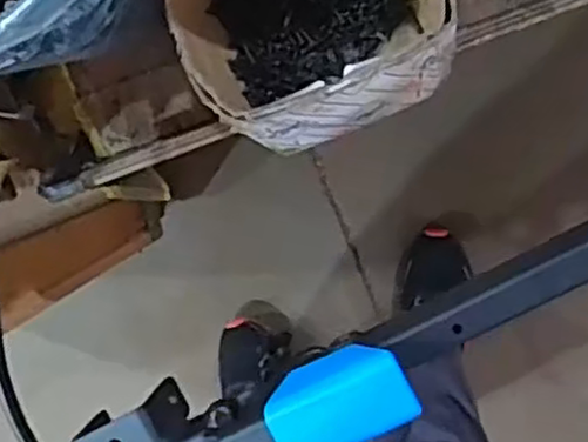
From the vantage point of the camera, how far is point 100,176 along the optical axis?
0.584 meters

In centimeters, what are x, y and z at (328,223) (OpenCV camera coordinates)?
(5.3, 0.4, 126.5)

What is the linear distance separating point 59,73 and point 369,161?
27.70 inches

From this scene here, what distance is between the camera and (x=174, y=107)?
23.83 inches

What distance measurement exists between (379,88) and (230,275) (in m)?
0.855

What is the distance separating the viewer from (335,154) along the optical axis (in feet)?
4.078

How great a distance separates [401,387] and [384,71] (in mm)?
219

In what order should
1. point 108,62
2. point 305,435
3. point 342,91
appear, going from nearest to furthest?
1. point 305,435
2. point 342,91
3. point 108,62

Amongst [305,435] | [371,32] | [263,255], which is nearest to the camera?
[305,435]

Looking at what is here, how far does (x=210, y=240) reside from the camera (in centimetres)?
129.2

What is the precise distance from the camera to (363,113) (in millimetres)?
501

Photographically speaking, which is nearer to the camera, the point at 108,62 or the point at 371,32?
the point at 371,32

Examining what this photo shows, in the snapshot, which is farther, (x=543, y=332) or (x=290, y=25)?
(x=543, y=332)

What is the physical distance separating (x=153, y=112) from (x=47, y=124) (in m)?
0.082

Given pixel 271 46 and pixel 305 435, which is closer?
pixel 305 435

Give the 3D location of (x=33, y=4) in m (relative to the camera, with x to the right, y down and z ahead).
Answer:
(-0.131, -0.109, 0.403)

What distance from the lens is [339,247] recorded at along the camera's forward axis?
49.83 inches

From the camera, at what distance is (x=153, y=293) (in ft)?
4.248

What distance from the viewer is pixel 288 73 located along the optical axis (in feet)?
1.760

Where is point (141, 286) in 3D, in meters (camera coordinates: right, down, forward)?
(-0.238, 0.100, 1.293)

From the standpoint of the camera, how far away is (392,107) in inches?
20.05

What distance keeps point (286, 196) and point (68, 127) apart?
68.8 centimetres

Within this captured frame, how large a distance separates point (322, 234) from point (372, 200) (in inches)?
3.84
